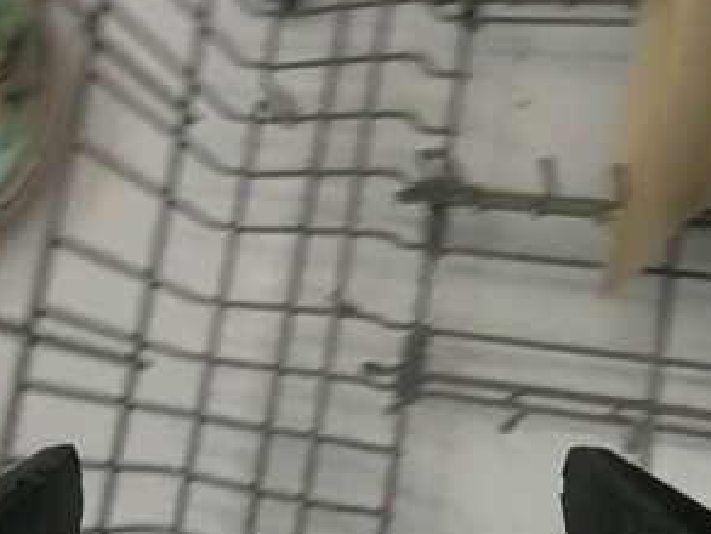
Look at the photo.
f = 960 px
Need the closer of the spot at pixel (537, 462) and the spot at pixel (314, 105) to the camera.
spot at pixel (537, 462)
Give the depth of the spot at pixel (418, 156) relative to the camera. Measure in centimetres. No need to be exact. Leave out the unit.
49
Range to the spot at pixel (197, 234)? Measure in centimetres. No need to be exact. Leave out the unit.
53
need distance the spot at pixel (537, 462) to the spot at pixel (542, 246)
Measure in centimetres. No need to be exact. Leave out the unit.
10
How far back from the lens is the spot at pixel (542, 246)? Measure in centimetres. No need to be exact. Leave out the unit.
46
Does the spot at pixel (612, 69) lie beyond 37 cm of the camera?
Yes
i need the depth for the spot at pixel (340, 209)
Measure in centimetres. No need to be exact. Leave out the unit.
50
